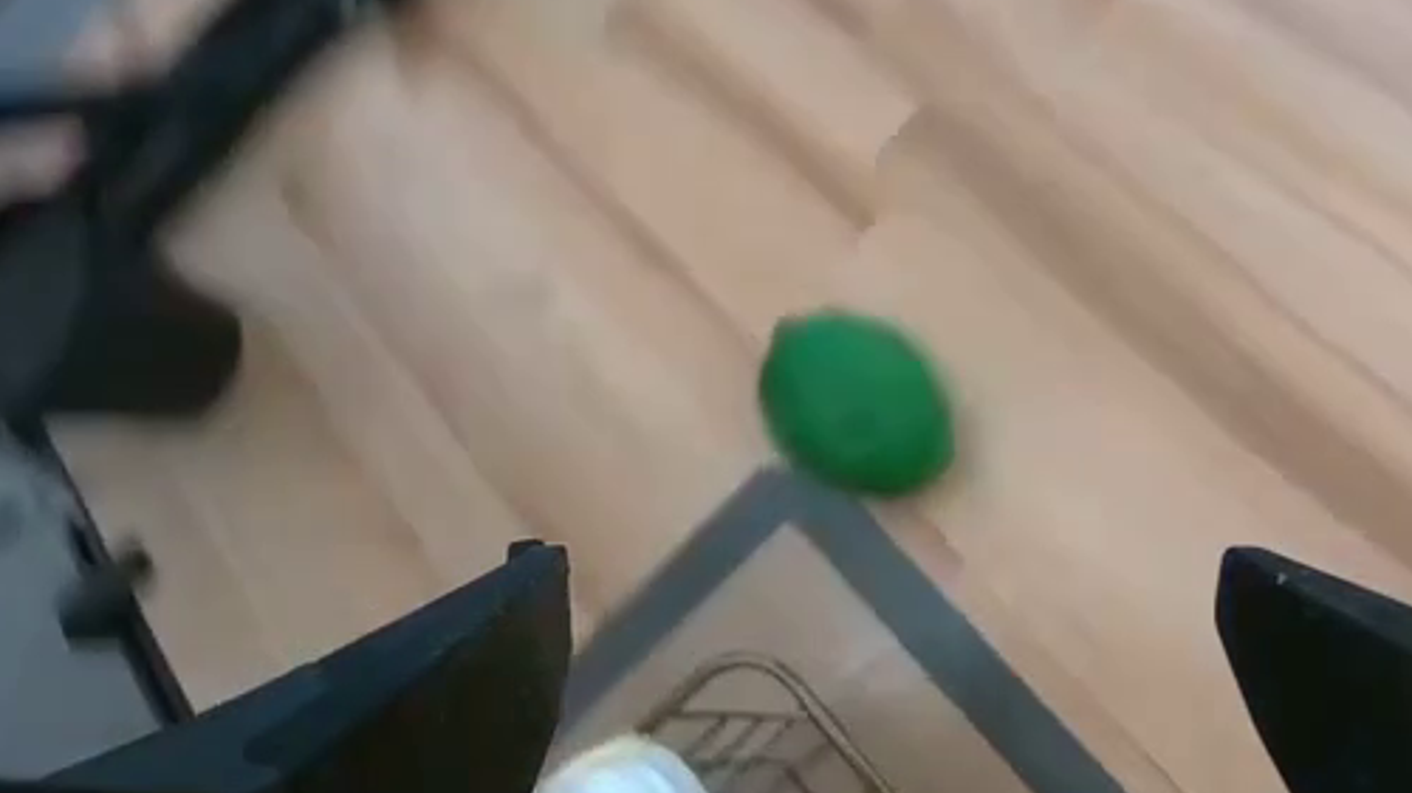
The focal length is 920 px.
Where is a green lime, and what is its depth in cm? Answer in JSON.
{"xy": [851, 390], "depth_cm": 35.3}
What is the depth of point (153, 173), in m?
0.528
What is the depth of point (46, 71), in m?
0.597
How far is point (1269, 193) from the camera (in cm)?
37.5
